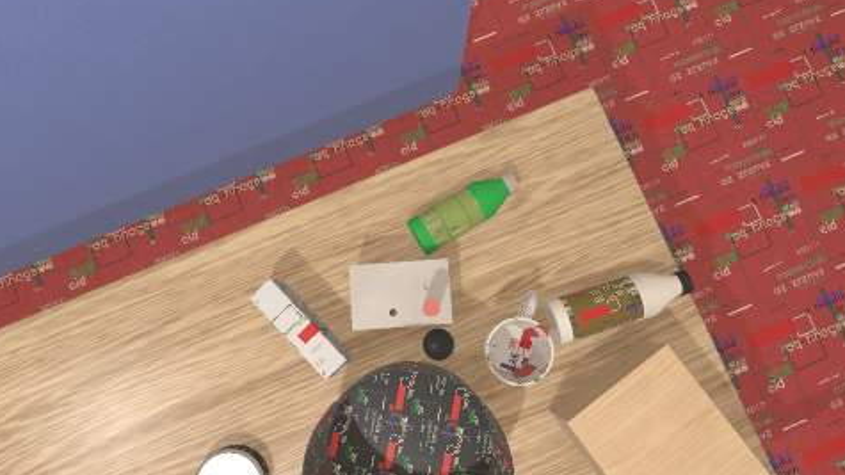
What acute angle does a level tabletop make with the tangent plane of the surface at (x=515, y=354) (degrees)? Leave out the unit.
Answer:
0
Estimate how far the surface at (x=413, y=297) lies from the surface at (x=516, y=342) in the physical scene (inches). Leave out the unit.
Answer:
6
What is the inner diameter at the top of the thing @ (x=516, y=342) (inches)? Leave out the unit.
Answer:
3
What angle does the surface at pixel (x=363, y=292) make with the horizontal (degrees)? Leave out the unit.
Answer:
0
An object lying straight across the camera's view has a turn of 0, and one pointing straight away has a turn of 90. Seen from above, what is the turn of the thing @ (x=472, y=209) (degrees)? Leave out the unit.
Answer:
31
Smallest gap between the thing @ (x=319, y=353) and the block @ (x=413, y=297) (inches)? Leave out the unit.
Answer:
1
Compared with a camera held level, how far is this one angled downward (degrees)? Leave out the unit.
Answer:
83
